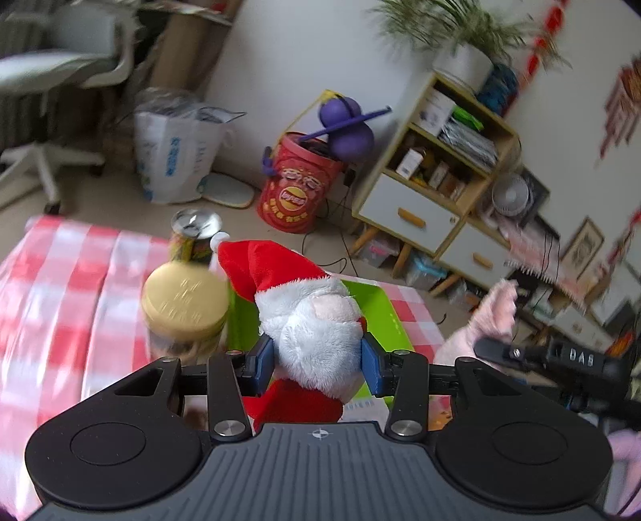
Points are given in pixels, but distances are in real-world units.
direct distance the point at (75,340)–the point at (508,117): 1.550 meters
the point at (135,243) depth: 0.390 meters
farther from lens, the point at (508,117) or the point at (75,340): The point at (508,117)
